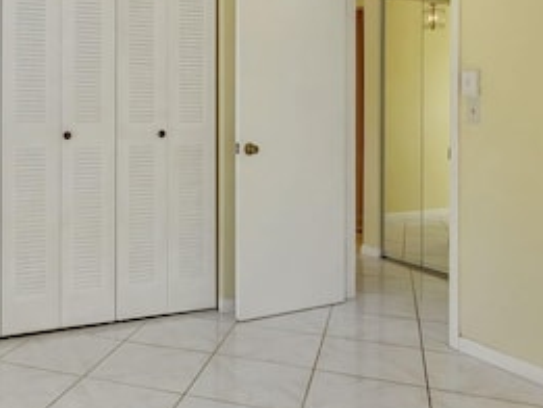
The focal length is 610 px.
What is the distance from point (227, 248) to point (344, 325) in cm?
72

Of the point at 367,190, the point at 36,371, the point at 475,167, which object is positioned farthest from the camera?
the point at 367,190

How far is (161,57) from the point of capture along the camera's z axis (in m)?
3.18

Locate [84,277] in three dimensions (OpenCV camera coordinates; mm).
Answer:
(-961, 383, 3103)

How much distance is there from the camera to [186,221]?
135 inches

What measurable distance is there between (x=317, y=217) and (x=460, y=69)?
1.11m

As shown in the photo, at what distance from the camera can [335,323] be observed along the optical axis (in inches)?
140

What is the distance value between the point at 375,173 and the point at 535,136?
210cm

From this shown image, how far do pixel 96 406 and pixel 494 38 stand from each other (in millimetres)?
2343

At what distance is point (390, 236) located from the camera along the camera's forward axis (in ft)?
16.6

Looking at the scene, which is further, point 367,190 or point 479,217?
point 367,190

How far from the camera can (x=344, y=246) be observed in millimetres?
3880

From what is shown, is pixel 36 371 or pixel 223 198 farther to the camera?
pixel 223 198

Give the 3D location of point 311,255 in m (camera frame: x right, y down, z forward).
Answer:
(0.19, 0.27, 3.70)

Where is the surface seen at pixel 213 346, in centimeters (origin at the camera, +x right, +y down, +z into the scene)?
(-30, 68, 310)

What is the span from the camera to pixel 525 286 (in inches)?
119

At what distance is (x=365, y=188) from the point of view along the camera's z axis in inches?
200

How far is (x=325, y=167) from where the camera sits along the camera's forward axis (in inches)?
146

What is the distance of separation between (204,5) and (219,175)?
958mm

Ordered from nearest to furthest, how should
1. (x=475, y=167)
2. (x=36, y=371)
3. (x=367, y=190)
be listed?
(x=36, y=371) → (x=475, y=167) → (x=367, y=190)

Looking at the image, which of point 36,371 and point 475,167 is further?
point 475,167

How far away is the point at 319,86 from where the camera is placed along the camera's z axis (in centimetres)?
362

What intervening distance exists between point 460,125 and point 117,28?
1739 mm
